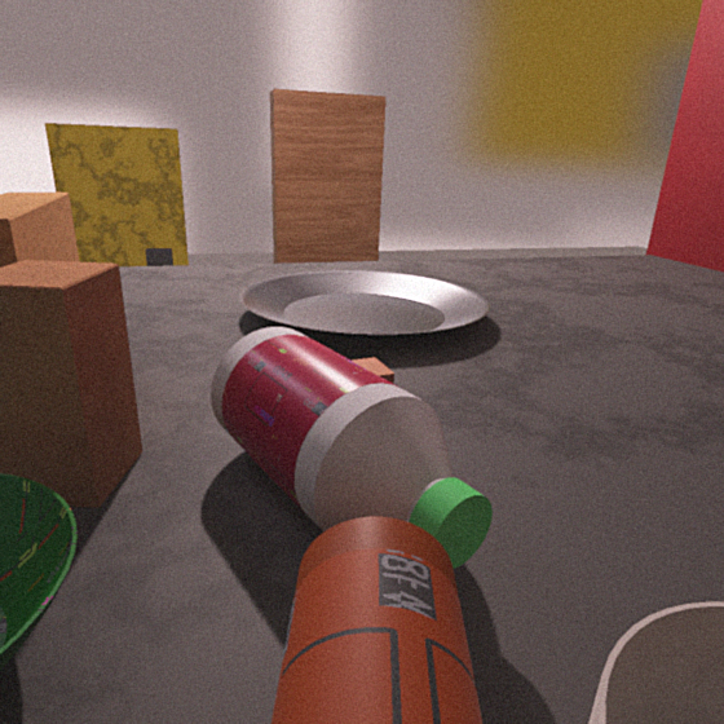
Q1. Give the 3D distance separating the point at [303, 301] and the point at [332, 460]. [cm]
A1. 40.7 cm

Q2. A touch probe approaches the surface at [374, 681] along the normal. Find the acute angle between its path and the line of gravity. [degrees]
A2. 4 deg

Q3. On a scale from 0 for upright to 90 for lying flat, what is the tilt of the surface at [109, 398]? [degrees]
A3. 0 deg

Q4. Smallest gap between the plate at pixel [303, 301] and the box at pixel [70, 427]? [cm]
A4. 18.3 cm

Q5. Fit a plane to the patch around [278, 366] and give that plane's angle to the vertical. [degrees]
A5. 61 deg

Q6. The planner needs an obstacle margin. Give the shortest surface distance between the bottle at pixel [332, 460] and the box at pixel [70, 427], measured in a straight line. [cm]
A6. 4.0 cm

